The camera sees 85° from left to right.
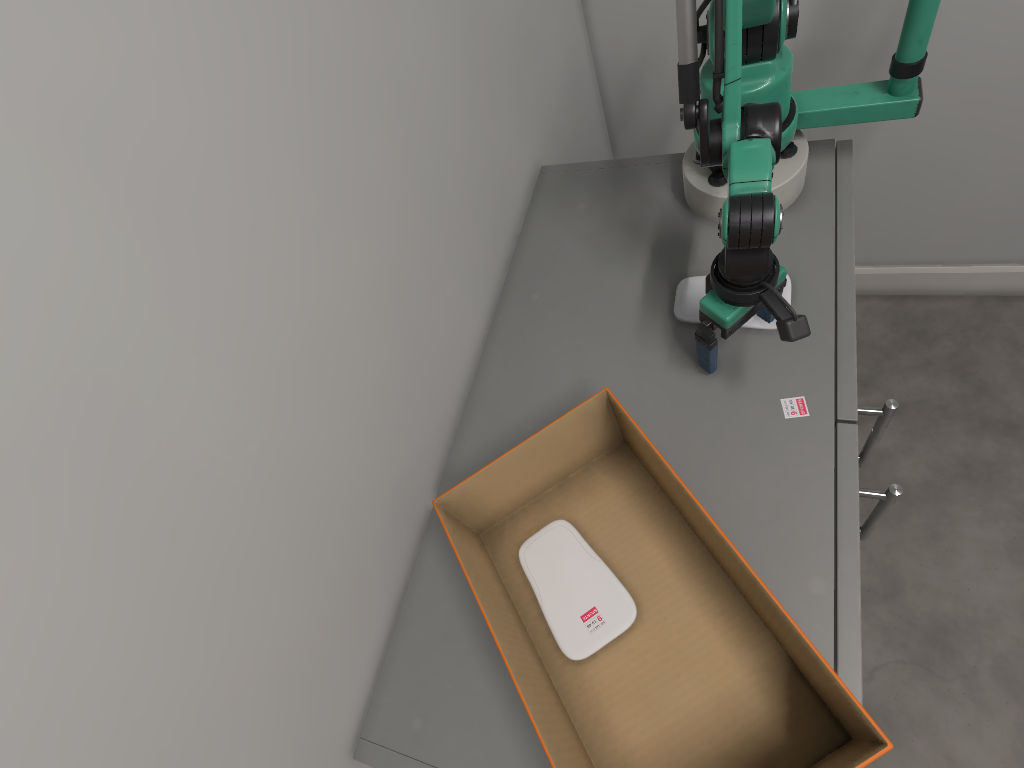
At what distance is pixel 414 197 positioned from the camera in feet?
1.881

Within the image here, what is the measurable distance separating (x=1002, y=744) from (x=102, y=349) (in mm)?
1414

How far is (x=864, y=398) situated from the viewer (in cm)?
132.6

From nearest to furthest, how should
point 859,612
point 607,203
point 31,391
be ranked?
1. point 31,391
2. point 859,612
3. point 607,203

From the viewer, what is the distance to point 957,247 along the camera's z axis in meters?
1.270

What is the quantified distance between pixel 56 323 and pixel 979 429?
156.2 cm

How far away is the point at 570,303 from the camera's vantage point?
0.720 m

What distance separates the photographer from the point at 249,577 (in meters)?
0.413

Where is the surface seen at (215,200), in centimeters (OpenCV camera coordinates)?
(-19.4, -12.0, 36.7)

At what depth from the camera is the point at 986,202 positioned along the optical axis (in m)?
1.155

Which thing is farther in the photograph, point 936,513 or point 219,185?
point 936,513

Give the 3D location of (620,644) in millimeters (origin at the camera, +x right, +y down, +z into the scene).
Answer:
(98, 234, 504)

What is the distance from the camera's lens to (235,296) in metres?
0.385

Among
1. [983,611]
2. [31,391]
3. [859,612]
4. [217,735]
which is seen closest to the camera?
[31,391]

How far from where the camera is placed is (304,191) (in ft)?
1.432

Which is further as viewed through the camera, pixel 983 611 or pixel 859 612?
pixel 983 611

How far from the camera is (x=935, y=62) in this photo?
3.126ft

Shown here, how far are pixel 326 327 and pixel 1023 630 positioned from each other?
1.332 meters

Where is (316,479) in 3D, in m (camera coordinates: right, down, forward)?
(-0.164, 0.080, 0.470)

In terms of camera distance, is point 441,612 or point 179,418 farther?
point 441,612

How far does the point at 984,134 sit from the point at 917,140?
0.338 feet

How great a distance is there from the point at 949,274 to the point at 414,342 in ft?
4.497

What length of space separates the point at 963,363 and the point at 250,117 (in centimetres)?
152.9
